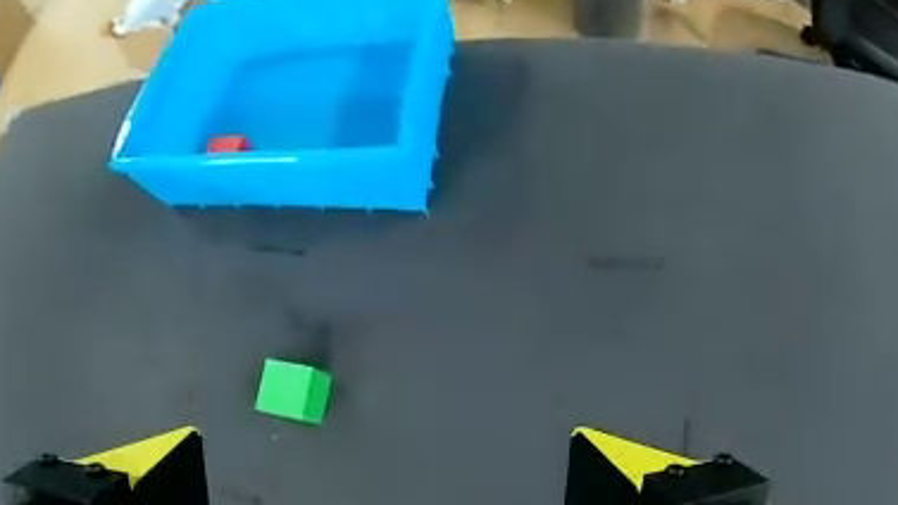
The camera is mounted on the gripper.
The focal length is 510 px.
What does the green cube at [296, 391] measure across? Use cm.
It measures about 4.1 cm.

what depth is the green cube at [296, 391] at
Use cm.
Approximately 25.8 cm.

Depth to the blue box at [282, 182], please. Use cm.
Roughly 30.0 cm.

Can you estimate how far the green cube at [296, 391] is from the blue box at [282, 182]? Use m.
I'd say 0.126 m.

